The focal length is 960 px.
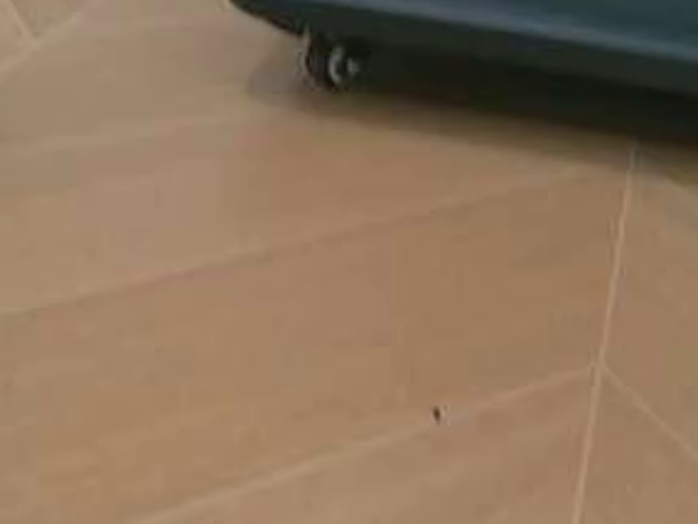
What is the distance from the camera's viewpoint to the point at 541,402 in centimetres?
39.8

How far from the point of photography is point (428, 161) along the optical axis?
55.8 cm

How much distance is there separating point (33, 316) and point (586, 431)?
0.242m

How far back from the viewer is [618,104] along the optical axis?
62.5 cm

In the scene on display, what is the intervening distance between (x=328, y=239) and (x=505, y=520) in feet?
0.612

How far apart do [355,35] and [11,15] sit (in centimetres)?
27.9

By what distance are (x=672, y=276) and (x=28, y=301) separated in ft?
1.010

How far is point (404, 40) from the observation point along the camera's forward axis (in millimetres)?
548

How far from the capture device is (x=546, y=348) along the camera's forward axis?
16.84 inches

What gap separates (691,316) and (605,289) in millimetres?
41

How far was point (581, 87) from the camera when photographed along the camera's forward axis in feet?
2.110

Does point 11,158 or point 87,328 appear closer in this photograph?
point 87,328

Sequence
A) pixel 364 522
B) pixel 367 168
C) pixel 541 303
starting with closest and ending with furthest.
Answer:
pixel 364 522, pixel 541 303, pixel 367 168

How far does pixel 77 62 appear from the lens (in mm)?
633

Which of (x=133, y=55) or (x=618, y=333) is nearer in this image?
(x=618, y=333)

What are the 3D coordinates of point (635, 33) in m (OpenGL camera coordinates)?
(0.151, 0.120, -0.524)

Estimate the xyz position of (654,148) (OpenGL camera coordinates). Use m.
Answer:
(0.182, 0.066, -0.584)

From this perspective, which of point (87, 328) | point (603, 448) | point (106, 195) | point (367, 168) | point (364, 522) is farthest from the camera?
point (367, 168)

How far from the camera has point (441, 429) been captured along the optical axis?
38.2cm

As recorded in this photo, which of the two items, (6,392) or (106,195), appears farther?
(106,195)

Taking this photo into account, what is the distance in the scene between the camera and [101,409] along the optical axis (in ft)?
1.245

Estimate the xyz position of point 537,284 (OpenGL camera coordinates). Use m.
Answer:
(0.090, -0.011, -0.467)

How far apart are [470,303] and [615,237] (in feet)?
0.339
